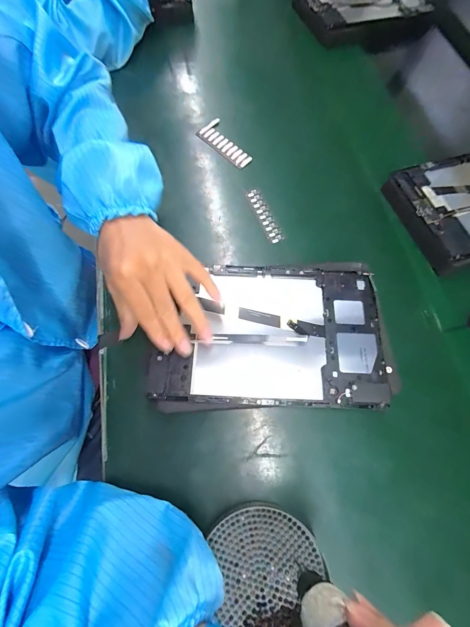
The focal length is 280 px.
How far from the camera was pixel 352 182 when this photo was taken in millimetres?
704

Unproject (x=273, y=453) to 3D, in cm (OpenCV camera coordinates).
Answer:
(3.8, 14.0, 27.6)

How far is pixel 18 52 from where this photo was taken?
0.775 ft

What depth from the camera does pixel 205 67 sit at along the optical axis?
2.530ft

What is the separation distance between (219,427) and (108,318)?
180mm

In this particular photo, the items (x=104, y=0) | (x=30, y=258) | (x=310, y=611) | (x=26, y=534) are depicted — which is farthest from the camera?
(x=104, y=0)

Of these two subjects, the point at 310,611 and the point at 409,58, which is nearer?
the point at 310,611

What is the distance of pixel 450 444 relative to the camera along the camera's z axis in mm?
287

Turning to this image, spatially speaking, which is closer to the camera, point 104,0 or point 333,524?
point 333,524

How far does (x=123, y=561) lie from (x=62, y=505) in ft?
0.279

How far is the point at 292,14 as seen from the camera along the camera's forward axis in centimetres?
56.6

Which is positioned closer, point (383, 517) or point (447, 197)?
point (383, 517)

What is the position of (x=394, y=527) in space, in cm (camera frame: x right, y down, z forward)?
(14.3, 19.2, 24.7)

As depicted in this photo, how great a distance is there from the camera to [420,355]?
0.314m

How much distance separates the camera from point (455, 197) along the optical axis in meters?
0.367

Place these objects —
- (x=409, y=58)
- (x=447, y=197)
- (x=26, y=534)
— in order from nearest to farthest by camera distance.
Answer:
(x=26, y=534)
(x=447, y=197)
(x=409, y=58)

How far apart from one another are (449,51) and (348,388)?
0.698 metres

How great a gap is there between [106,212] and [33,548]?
0.274 meters

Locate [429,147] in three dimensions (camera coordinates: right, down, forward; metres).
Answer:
(0.388, -0.330, 0.549)

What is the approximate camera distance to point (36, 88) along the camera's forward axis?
256 millimetres

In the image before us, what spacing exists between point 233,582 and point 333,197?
811 millimetres

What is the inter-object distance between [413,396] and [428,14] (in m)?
0.740

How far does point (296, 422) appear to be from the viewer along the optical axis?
0.928ft
